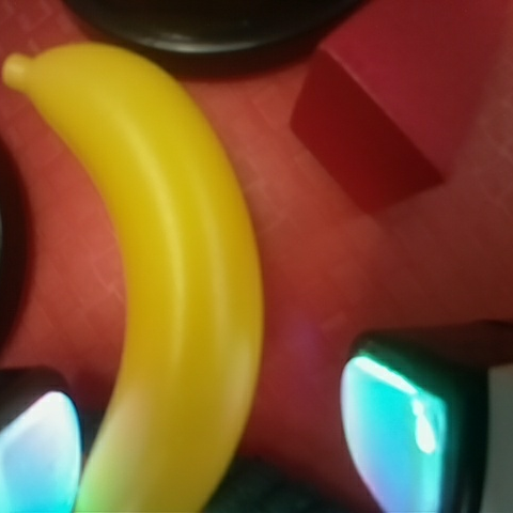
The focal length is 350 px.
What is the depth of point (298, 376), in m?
0.076
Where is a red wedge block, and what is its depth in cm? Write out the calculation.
Pixel: (373, 129)
Endpoints: (311, 60), (473, 118)
Size in the image = √((473 − 311)² + (118 − 60)²) = 172 px
Physical size ≈ 2.5 cm
Depth = focal length × physical size ÷ size in the image = 350 × 2.5 ÷ 172 = 5.1 cm
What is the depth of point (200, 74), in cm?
7.8
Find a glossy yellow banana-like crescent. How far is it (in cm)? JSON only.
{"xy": [176, 268], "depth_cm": 5.5}
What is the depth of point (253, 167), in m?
0.079
